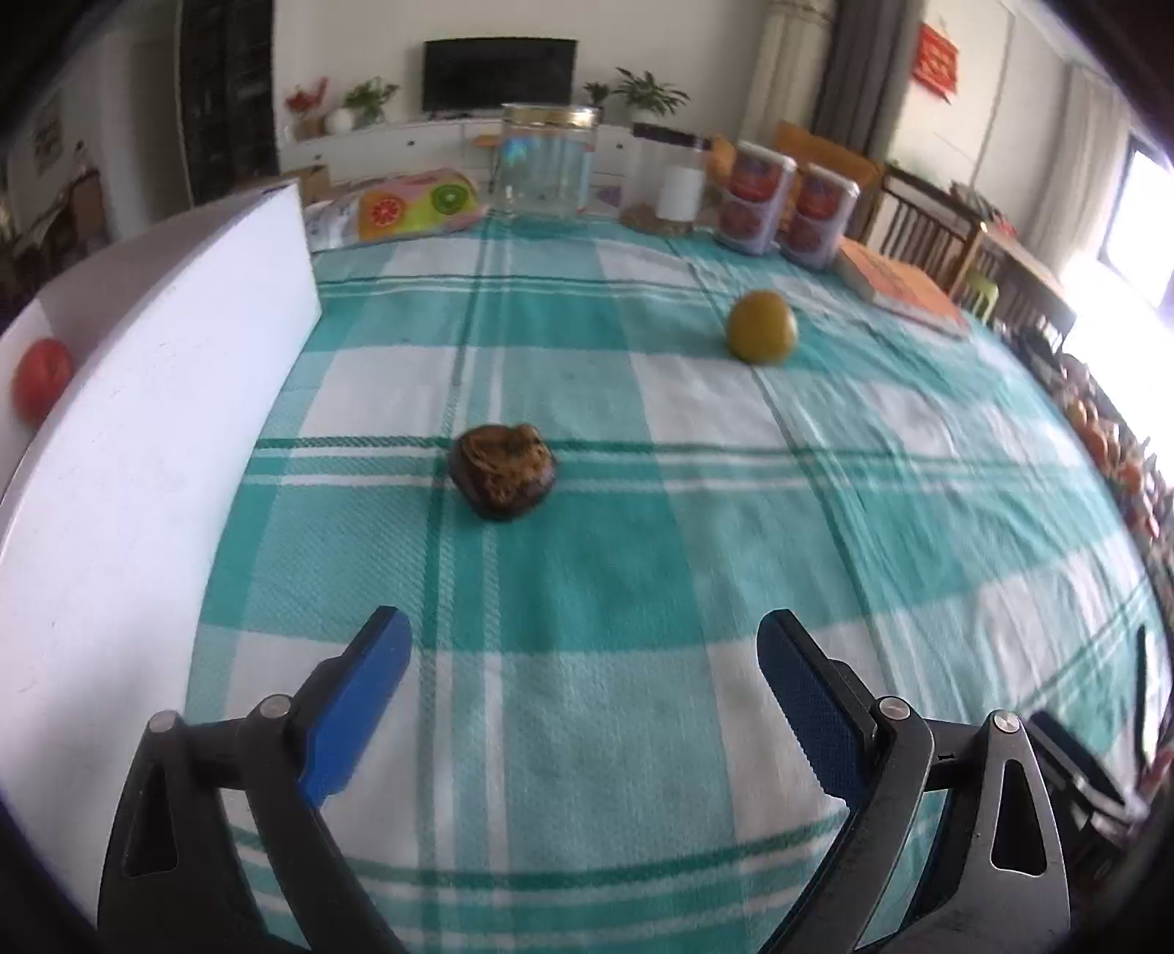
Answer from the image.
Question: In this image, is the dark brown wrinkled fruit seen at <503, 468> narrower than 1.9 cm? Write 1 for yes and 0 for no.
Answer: 0

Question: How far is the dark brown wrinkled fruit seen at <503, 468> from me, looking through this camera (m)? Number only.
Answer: 0.166

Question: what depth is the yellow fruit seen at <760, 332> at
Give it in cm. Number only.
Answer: 25.3

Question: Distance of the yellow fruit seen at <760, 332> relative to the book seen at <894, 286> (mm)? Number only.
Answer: 331

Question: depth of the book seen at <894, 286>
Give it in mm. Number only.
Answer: 402

